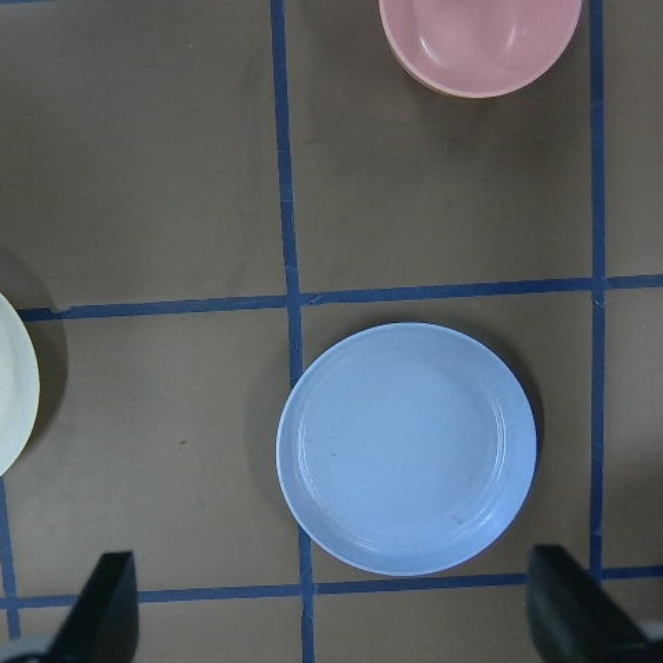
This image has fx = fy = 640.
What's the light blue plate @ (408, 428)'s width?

~19.7 centimeters

